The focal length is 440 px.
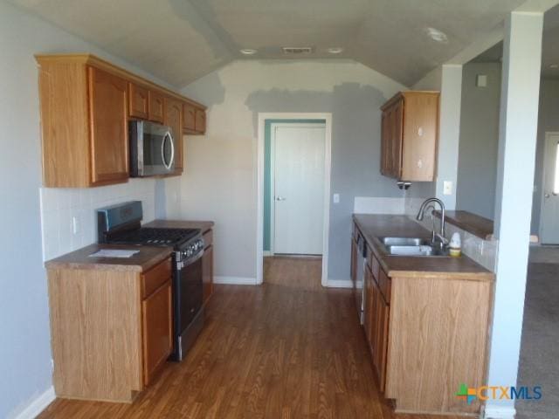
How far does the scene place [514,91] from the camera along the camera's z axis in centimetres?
238

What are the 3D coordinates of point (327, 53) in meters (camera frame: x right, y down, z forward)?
(0.49, -1.60, 4.48)

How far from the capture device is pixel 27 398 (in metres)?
2.47

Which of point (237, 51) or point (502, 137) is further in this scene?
point (237, 51)

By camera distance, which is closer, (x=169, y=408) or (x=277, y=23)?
(x=169, y=408)

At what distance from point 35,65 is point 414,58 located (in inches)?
112

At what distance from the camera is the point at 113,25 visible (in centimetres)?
287

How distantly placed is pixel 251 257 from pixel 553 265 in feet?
14.0

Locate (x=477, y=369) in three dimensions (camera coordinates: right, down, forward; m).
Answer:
(1.15, 0.93, 2.54)

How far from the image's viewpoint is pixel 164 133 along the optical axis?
11.2 ft

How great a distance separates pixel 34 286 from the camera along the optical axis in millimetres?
2502

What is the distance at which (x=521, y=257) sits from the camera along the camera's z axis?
7.98 ft

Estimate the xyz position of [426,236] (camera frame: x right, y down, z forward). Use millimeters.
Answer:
(1200, 217, 3553)

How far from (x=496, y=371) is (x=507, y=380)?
3.3 inches

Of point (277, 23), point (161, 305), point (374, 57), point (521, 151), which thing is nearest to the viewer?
point (521, 151)

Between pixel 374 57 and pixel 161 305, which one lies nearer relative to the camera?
pixel 161 305

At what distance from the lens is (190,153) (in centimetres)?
502

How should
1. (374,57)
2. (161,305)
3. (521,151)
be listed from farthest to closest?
(374,57) > (161,305) > (521,151)

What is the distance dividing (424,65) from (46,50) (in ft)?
9.40

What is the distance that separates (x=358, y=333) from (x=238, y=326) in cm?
105

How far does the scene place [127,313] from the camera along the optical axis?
2.58 m

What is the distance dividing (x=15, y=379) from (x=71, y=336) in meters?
0.35

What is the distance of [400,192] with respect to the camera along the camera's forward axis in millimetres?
4879
